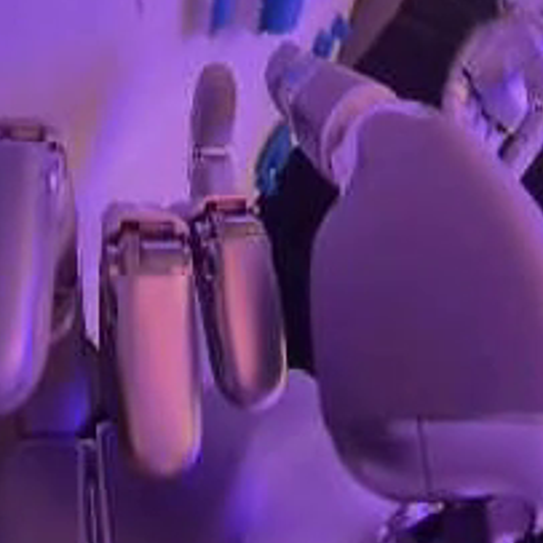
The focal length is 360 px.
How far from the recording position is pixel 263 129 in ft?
1.089

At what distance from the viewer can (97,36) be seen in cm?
11.0

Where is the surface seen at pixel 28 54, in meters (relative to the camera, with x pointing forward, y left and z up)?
(0.089, 0.080, 0.051)

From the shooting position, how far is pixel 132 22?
4.75 inches

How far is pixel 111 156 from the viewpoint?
157 mm

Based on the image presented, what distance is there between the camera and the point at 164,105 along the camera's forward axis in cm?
17.3

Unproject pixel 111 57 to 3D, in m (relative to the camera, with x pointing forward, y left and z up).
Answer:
(0.122, 0.065, 0.065)

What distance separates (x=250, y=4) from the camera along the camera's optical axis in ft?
0.536

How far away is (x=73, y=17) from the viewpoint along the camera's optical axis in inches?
3.80

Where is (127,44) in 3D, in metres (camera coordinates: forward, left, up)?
(0.125, 0.060, 0.071)

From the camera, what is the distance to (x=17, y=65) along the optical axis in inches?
3.47

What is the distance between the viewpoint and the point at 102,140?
0.146 m
